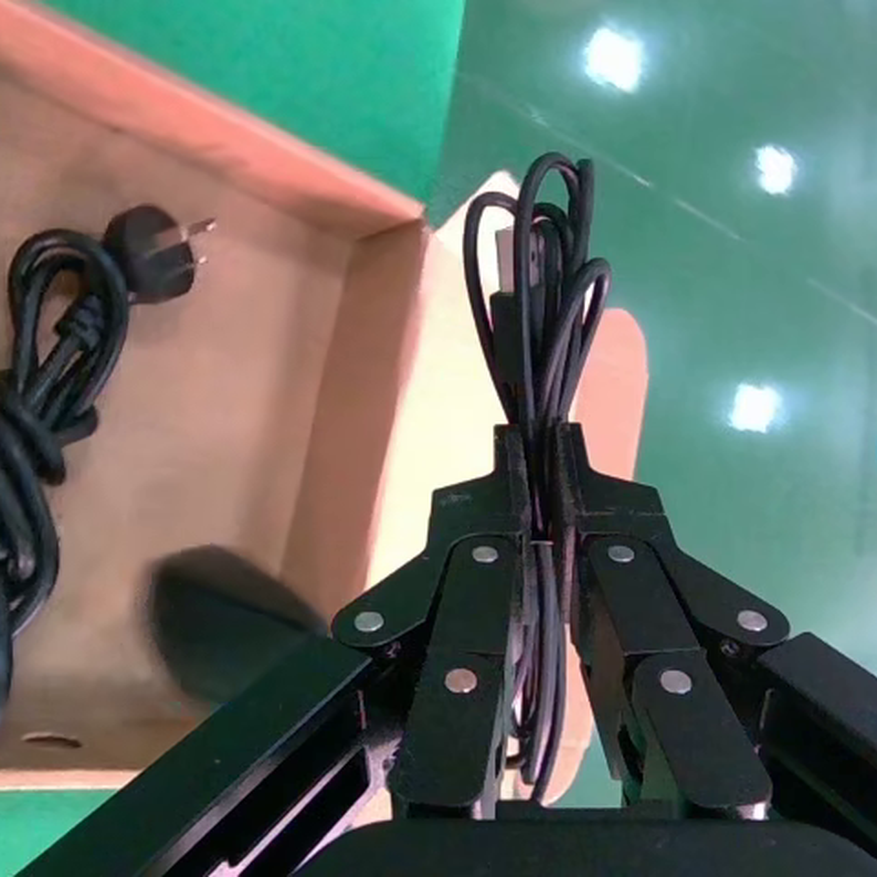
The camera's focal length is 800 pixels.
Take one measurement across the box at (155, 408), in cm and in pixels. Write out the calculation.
Real size ≈ 22.6 cm
Opposite edges: (29, 789), (253, 116)
Size in pixels = √((253 − 29)² + (789 − 116)²) = 709 px
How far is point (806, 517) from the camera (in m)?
1.70
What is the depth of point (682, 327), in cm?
147.0
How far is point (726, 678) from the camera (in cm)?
10.0
